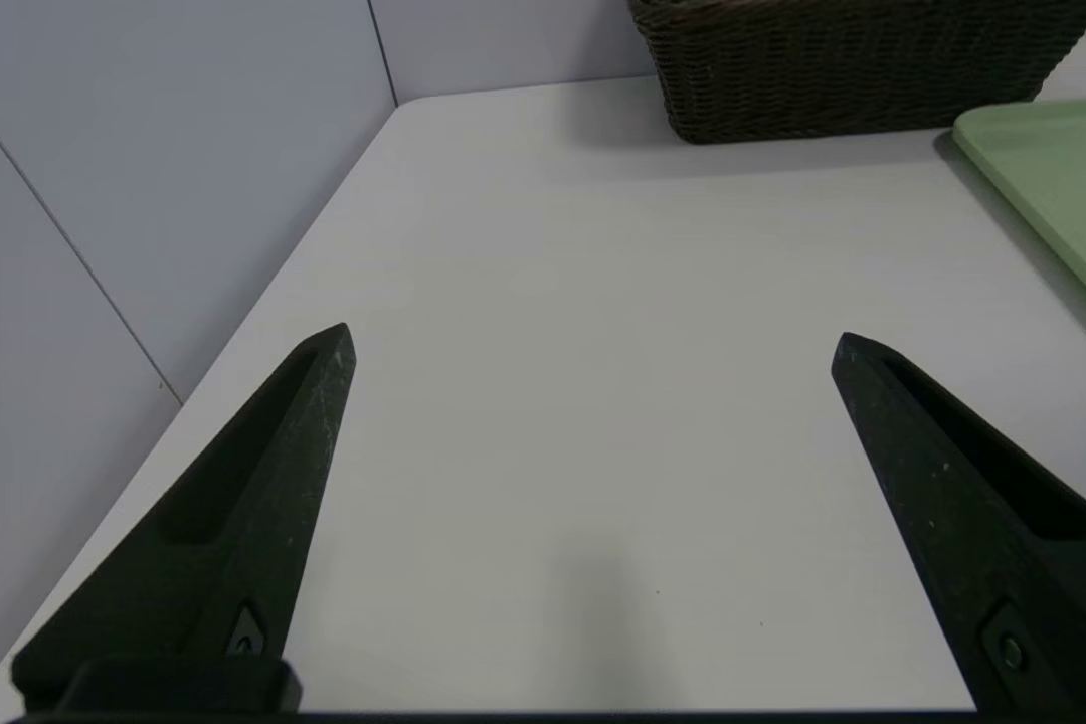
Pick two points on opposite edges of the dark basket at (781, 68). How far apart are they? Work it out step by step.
Physical span ~ 24.7 cm
Opposite edges: (658, 71), (1051, 71)
Apparent span = 1051 - 658 = 393 px
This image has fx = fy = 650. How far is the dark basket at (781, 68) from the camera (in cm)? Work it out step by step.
Distance from the camera = focal length * physical span / apparent span = 650 * 24.7 / 393 = 40.9 cm
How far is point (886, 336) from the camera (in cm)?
29.0
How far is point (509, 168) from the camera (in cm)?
47.5
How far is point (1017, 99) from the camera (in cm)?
42.2
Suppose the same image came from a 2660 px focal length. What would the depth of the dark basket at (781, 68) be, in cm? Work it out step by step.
Distance from the camera = focal length * physical span / apparent span = 2660 * 24.7 / 393 = 167.2 cm
